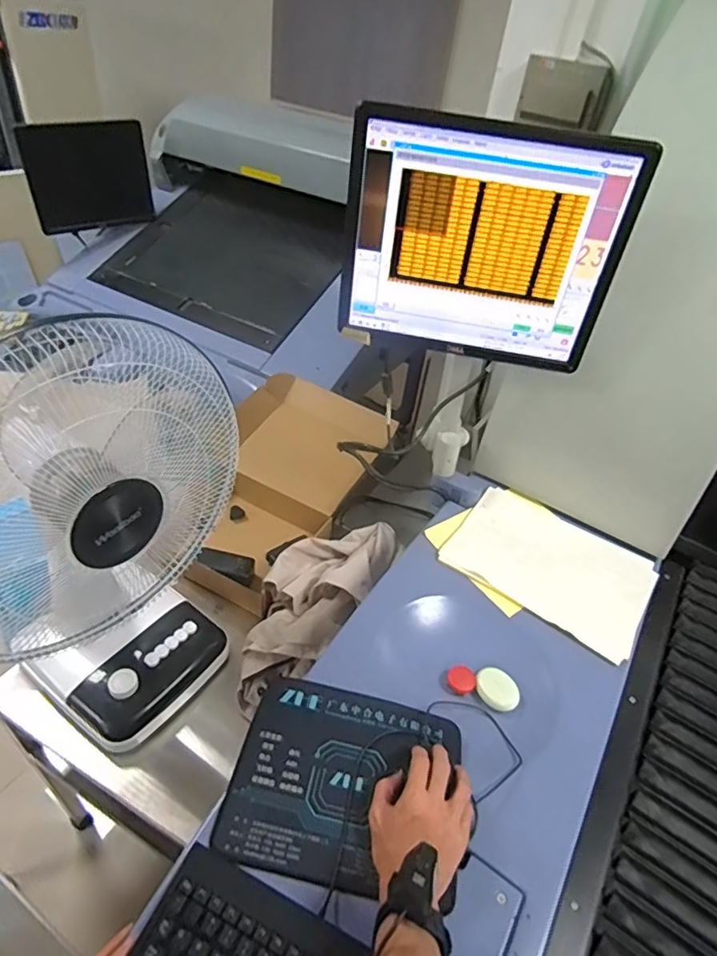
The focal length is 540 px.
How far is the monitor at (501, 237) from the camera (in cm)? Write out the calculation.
Edge pixels: (346, 200), (628, 241)
Physical size ≈ 39.4 cm
Apparent size = √((628 − 346)² + (241 − 200)²) = 285 px
Distance = focal length × physical size / apparent size = 540 × 39.4 / 285 = 74.7 cm
